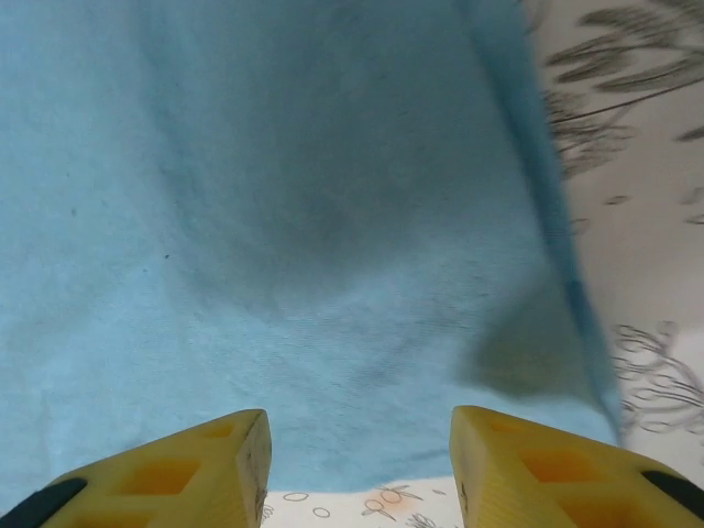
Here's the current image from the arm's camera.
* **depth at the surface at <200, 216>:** 4.2 inches
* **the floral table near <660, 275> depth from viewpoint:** 3.4 inches
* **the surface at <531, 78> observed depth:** 3.0 inches
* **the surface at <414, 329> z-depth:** 4.2 inches
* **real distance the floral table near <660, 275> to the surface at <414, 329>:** 2.1 inches
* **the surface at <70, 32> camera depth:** 3.6 inches
